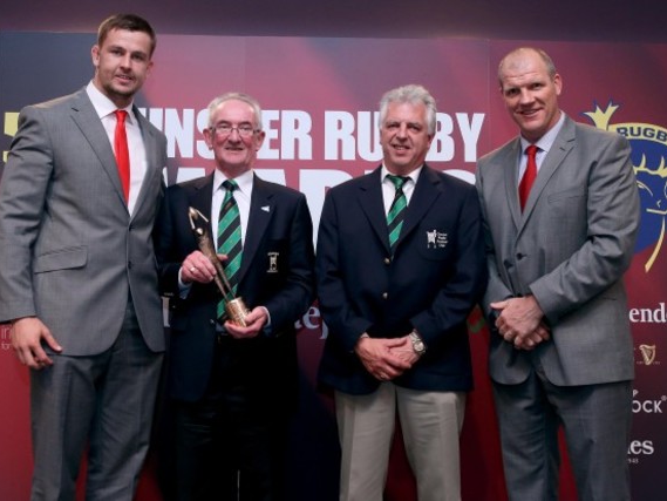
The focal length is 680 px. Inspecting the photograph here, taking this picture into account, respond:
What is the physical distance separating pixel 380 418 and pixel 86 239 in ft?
3.95

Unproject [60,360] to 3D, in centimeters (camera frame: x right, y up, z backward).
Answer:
(-91, -37, -226)

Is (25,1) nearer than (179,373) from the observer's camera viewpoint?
No

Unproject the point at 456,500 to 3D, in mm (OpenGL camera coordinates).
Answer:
(436, -885, -2430)

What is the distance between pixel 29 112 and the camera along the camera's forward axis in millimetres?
2341

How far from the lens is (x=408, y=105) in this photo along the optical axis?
98.9 inches

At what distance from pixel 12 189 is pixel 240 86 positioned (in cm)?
139

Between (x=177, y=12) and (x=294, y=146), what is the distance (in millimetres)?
946

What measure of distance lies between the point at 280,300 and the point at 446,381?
25.6 inches

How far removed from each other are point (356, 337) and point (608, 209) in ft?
3.15

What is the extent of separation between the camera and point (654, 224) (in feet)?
11.2

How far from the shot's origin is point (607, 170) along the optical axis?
7.80ft

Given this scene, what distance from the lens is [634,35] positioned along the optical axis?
11.7 ft

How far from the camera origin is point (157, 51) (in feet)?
10.9

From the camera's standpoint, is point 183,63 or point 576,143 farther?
point 183,63

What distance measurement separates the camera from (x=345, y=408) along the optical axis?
8.23 ft

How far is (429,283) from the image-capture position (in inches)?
96.9

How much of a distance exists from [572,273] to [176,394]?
1429mm

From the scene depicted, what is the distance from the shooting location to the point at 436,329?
2.36 m

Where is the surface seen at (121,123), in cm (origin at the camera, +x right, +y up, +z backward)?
(-77, 46, -247)

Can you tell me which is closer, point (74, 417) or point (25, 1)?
point (74, 417)
